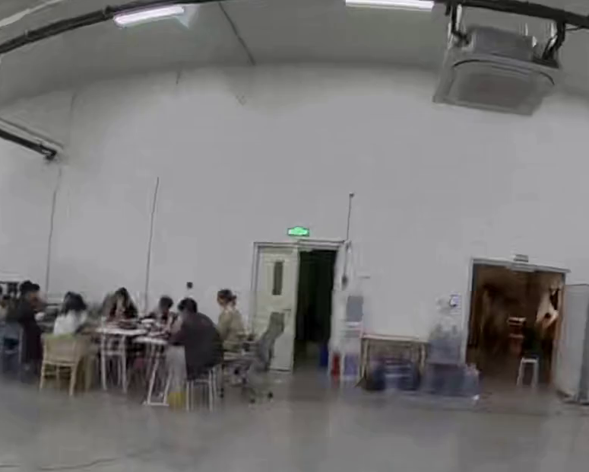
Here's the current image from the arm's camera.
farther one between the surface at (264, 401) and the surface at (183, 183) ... surface at (183, 183)
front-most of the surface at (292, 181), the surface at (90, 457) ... surface at (90, 457)
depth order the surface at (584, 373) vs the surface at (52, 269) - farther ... surface at (52, 269)
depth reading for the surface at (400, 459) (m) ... 3.24
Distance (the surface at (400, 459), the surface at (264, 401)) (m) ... 2.13
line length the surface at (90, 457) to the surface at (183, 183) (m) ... 5.29
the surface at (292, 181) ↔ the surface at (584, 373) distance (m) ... 5.47
